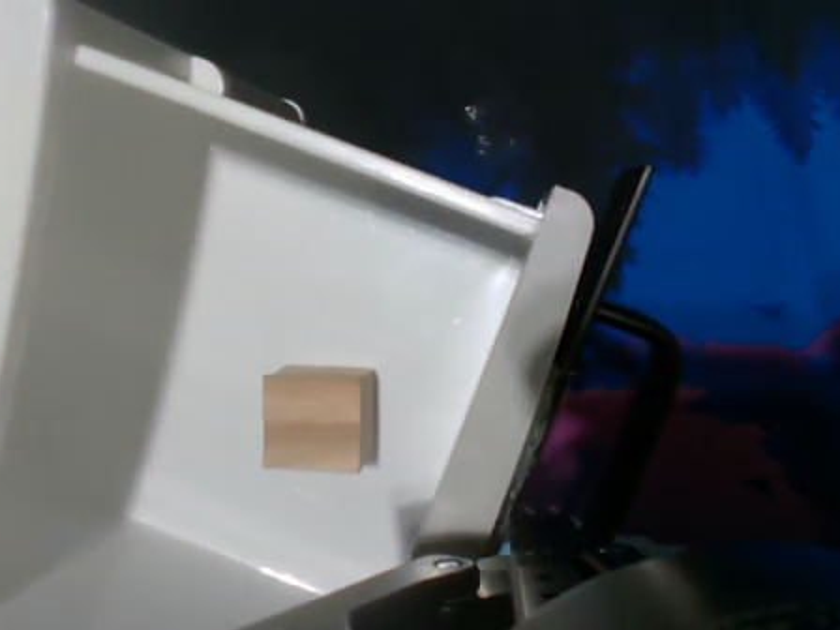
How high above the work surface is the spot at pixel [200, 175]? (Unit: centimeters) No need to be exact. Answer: 10
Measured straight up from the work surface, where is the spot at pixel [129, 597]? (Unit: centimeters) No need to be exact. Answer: 13
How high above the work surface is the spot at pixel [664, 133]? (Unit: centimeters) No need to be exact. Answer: 0
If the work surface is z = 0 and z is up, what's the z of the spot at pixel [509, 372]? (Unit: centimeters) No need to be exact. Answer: 19
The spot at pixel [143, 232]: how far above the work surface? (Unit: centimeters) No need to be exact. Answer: 11
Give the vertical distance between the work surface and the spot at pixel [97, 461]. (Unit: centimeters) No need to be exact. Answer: 11
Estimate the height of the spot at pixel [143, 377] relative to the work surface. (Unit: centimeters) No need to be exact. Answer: 10
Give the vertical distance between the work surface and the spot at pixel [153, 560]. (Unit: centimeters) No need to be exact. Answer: 11
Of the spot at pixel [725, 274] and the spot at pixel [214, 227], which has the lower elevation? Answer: spot at pixel [725, 274]
